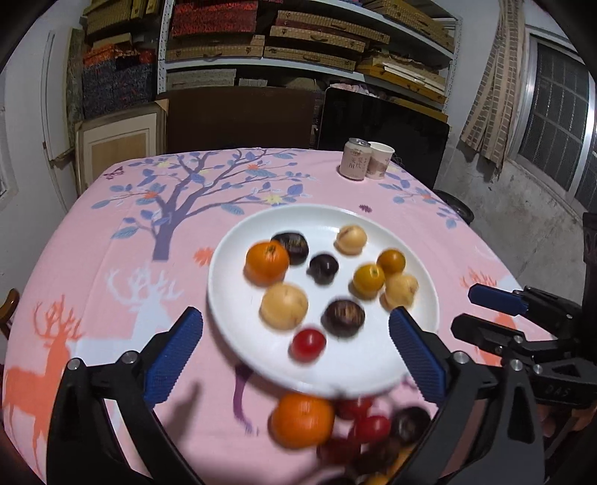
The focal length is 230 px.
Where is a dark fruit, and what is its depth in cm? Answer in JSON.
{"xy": [293, 241], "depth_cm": 27.3}
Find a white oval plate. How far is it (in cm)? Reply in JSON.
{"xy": [365, 364], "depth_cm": 18.8}
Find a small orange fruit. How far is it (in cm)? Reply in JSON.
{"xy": [301, 421], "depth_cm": 12.3}
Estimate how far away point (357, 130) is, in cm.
118.7
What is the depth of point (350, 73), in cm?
105.4
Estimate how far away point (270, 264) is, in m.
0.229
